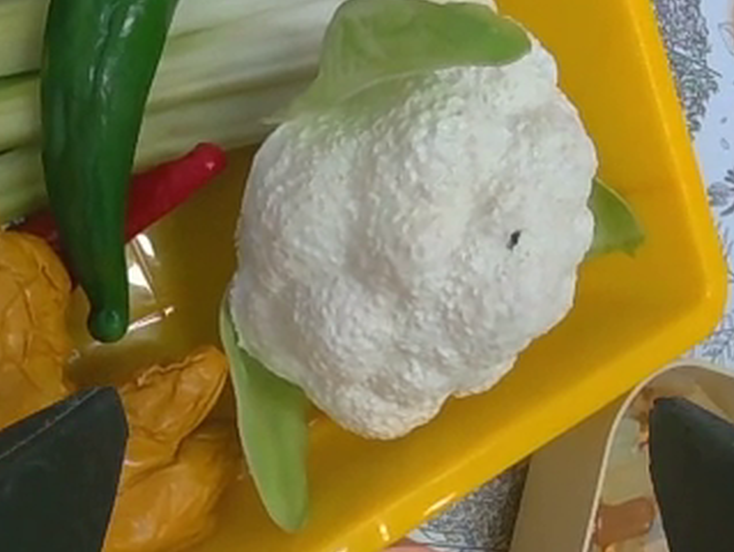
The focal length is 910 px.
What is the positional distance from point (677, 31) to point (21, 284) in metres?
0.274

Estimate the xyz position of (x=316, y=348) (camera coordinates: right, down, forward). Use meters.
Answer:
(-0.012, 0.018, 0.220)

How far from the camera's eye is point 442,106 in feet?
0.668

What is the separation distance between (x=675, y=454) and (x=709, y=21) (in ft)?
0.936

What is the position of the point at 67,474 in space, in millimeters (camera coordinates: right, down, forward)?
(-42, 28, 127)

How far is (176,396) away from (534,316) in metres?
0.092

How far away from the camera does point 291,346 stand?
0.233 meters

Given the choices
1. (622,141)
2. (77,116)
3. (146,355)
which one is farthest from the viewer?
(622,141)

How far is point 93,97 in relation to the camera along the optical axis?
20.3 centimetres

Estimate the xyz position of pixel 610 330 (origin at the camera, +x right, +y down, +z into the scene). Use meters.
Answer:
(0.078, 0.017, 0.284)

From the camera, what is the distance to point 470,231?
21.3 cm

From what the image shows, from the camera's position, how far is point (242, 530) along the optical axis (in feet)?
0.789

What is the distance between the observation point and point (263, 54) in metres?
0.235

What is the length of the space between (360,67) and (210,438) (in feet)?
0.364

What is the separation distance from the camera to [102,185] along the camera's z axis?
0.210 m

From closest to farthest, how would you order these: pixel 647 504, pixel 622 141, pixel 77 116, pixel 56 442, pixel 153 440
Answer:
pixel 56 442, pixel 77 116, pixel 153 440, pixel 622 141, pixel 647 504

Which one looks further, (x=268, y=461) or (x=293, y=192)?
(x=268, y=461)

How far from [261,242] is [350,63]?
0.050m

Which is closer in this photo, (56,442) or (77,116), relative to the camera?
(56,442)

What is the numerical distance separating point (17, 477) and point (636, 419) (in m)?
0.255

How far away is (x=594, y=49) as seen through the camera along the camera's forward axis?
28.0 cm

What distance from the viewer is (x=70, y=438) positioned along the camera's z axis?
12.8 cm
